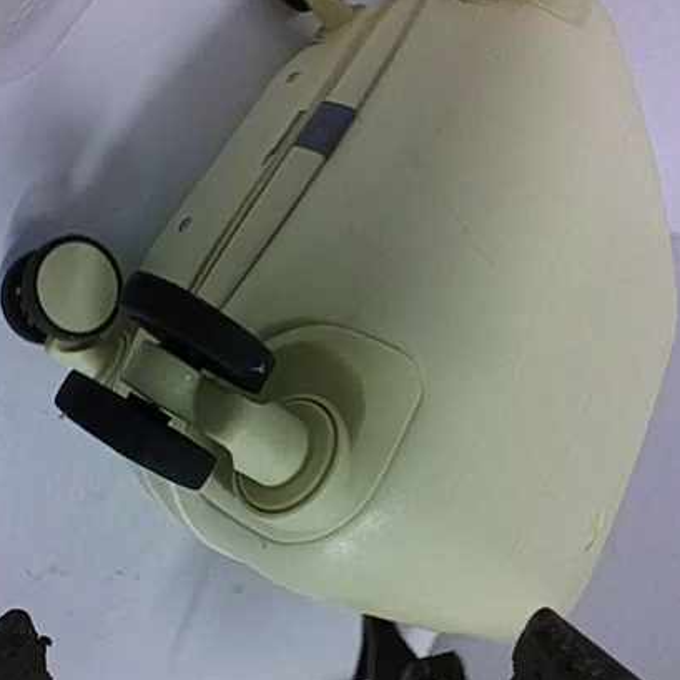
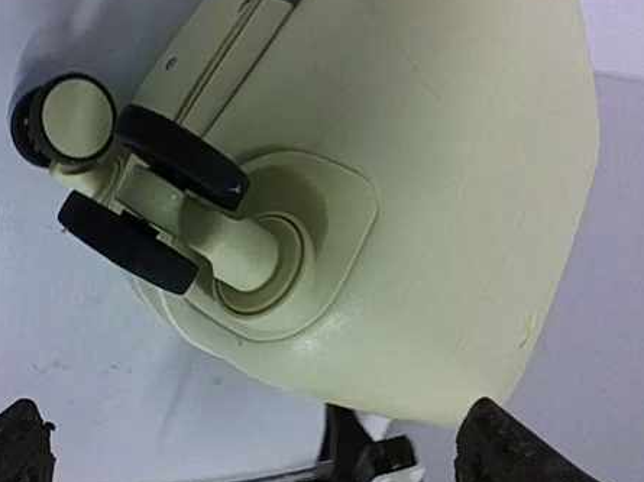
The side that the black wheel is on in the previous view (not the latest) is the left.
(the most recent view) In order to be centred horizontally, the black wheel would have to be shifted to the right.
